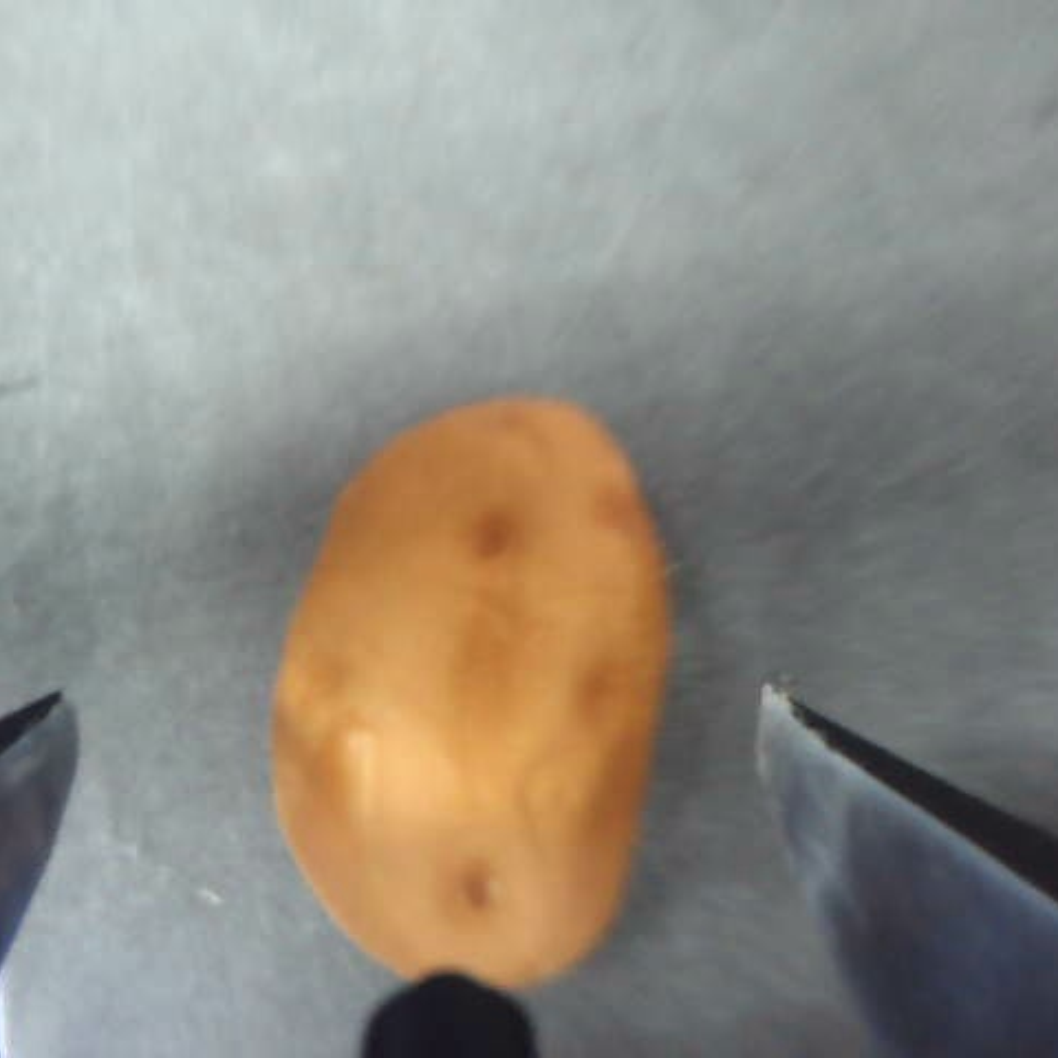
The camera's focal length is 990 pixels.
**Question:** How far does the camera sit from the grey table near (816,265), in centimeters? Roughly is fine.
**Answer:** I'd say 21 centimeters.

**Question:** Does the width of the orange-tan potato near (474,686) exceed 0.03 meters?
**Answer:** yes

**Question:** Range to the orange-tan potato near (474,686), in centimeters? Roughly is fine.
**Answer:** 14 centimeters.

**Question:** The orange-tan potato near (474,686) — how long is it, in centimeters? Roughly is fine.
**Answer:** Around 9 centimeters, longest side.

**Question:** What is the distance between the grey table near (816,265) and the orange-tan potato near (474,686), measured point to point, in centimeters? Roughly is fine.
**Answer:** Approximately 13 centimeters.

